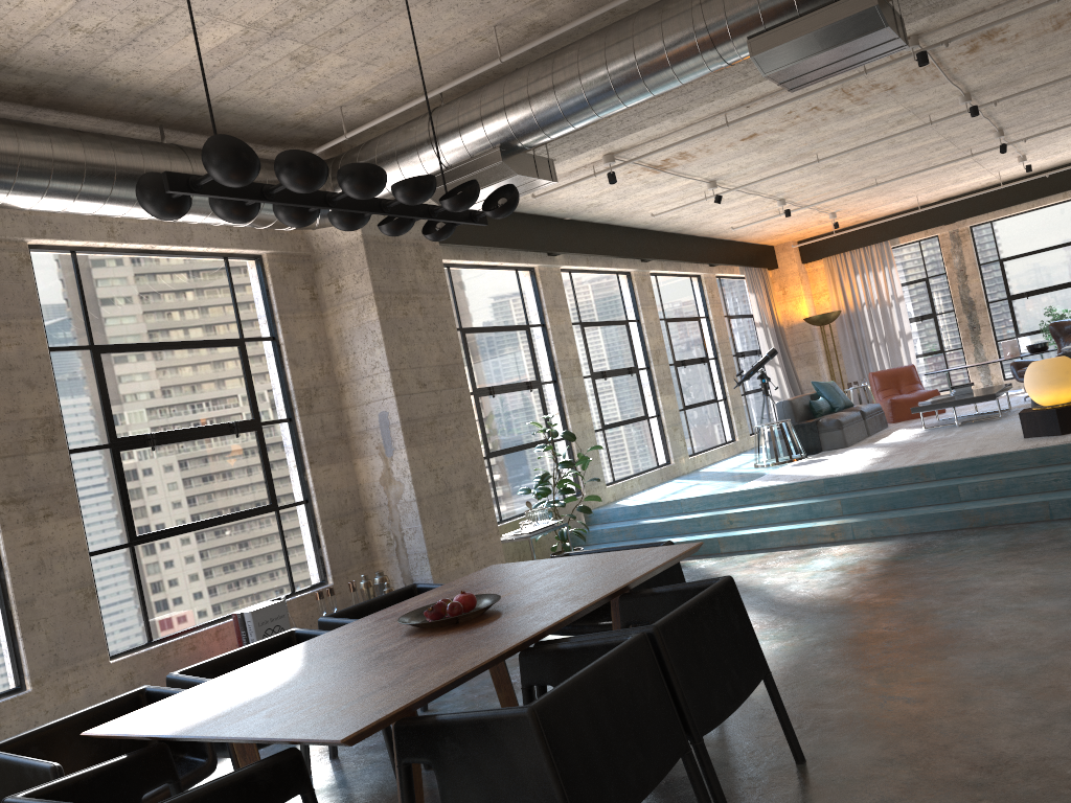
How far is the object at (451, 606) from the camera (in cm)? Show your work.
Endpoints: (426, 617), (475, 597)
Actual size ≈ 22.4 cm
Apparent size = √((475 - 426)² + (617 - 597)²) = 53 px
Focal length ≈ 930 px
Depth = focal length × actual size / apparent size = 930 × 22.4 / 53 = 393.1 cm
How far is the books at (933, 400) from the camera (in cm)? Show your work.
Endpoints: (918, 403), (953, 397)
Actual size ≈ 42.2 cm
Apparent size = √((953 - 918)² + (403 - 397)²) = 36 px
Depth = focal length × actual size / apparent size = 930 × 42.2 / 36 = 1090.2 cm
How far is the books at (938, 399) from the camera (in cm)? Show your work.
Endpoints: (919, 403), (953, 398)
Actual size ≈ 41.4 cm
Apparent size = √((953 - 919)² + (403 - 398)²) = 34 px
Depth = focal length × actual size / apparent size = 930 × 41.4 / 34 = 1132.4 cm
